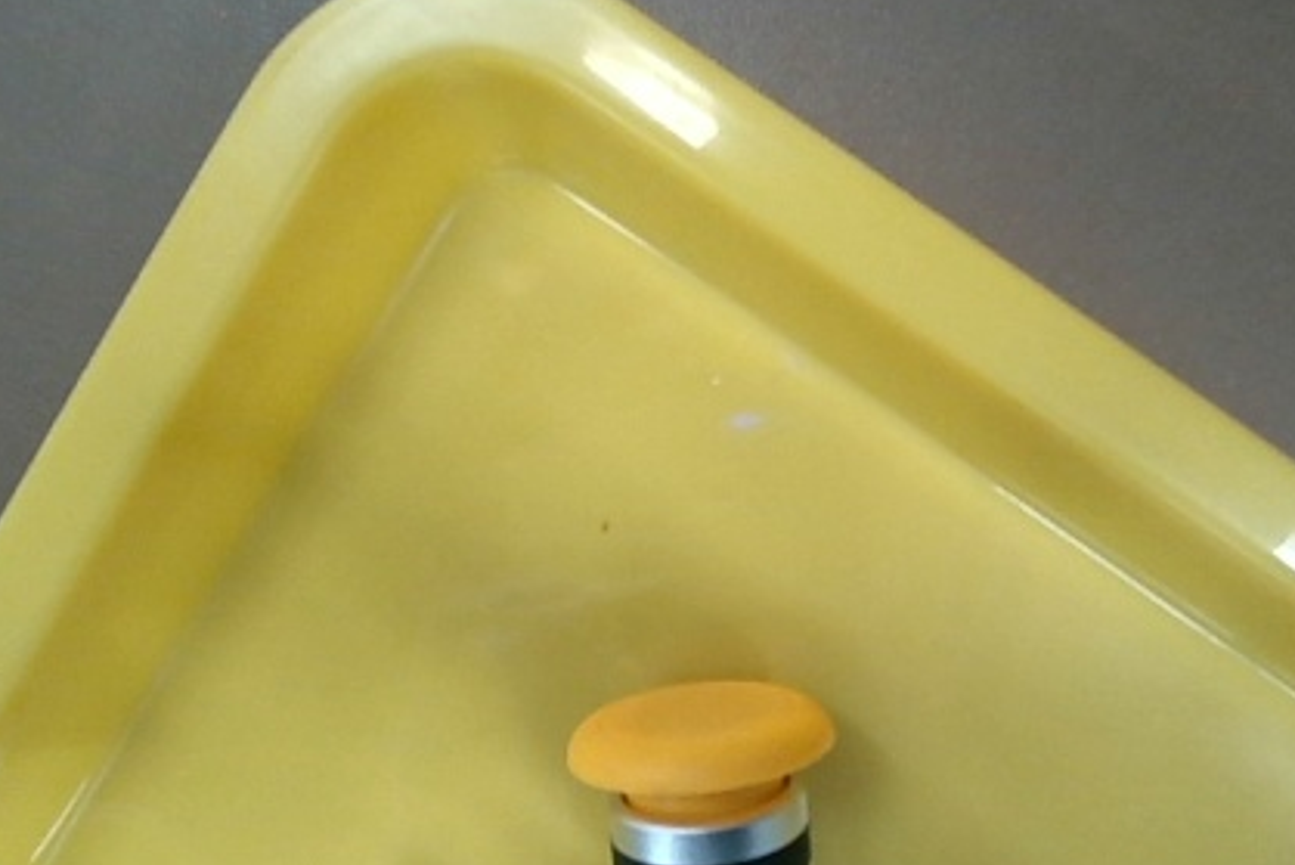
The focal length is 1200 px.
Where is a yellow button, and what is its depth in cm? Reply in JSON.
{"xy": [695, 751], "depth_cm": 16.9}
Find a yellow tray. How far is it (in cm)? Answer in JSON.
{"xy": [525, 389], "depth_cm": 19.3}
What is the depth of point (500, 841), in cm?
20.2
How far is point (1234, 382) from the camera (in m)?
0.185
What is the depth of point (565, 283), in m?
0.190
